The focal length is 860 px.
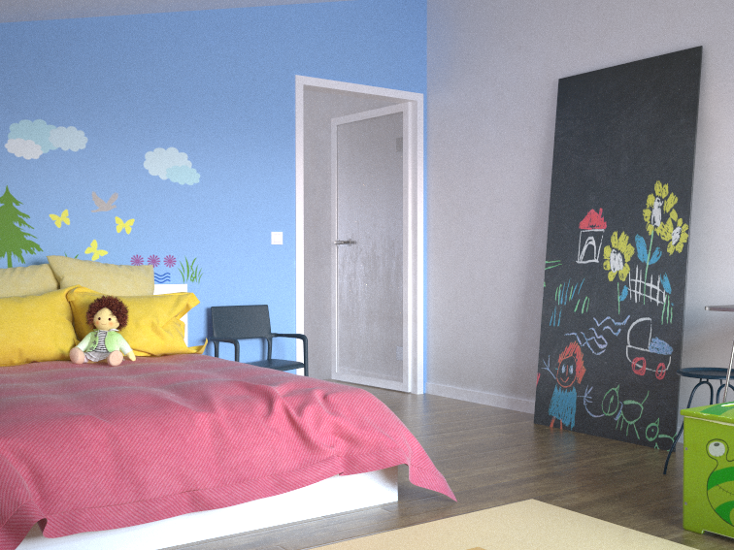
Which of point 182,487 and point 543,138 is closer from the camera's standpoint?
point 182,487

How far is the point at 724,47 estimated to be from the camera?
4.17m

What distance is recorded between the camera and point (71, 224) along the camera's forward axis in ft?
15.5

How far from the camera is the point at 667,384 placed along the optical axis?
422 centimetres

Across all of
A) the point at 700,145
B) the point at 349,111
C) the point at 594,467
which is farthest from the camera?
the point at 349,111

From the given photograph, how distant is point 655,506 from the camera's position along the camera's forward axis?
322 cm

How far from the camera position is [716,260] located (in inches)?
166

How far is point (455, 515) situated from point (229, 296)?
2539mm

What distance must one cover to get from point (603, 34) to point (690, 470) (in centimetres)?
277

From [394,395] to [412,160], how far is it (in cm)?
167

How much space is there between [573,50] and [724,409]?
8.91 feet

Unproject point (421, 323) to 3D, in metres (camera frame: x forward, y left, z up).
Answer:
(6.09, -0.39, -0.34)

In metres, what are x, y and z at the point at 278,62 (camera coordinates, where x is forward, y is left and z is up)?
(5.44, 0.56, 1.33)

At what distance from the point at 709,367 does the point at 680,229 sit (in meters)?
0.71

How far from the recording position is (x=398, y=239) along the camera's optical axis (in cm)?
621

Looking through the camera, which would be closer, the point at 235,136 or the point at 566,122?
the point at 566,122

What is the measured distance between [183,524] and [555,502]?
1406mm

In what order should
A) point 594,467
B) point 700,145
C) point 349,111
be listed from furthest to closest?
point 349,111
point 700,145
point 594,467

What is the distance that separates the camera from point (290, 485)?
295 centimetres

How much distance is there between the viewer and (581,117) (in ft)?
15.9

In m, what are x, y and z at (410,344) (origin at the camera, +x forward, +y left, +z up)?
(6.12, -0.31, -0.50)

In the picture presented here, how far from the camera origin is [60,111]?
4697mm

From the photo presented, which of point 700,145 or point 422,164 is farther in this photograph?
point 422,164
